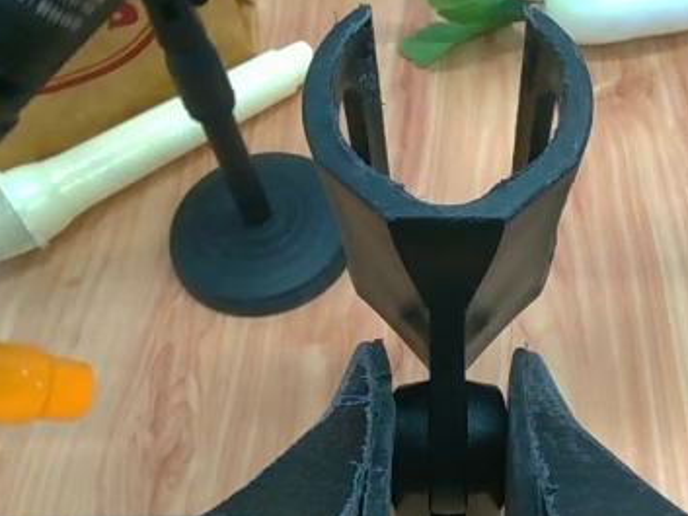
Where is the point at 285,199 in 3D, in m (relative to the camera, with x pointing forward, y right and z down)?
(0.502, -0.032, -0.034)

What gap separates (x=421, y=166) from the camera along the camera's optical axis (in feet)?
1.71

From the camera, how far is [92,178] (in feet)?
1.70

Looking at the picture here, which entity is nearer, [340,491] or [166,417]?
[340,491]

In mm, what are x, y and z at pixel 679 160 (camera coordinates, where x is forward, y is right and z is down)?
(491, 204, -60)

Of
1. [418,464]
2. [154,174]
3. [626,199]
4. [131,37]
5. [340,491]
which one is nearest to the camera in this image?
[340,491]

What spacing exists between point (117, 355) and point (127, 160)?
120mm

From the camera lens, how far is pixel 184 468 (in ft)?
1.43

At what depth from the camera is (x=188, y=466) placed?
43.6 centimetres

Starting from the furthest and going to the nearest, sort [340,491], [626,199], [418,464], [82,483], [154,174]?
[154,174] > [626,199] > [82,483] > [418,464] > [340,491]

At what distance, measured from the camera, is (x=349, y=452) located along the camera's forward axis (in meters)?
0.10

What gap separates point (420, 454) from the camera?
0.12m

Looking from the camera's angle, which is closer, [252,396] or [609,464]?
[609,464]

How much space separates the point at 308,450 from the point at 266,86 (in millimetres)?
471

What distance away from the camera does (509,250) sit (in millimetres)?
112

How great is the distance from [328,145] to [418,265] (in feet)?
0.07

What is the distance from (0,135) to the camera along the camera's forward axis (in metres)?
0.24

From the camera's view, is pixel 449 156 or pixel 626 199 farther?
pixel 449 156

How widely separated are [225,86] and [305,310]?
0.439 feet

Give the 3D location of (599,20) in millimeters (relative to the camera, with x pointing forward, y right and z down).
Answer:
(532, 166, -155)

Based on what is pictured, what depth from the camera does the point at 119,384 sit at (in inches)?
18.49

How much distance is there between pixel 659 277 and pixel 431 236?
1.243 ft

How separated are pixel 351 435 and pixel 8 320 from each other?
1.462ft
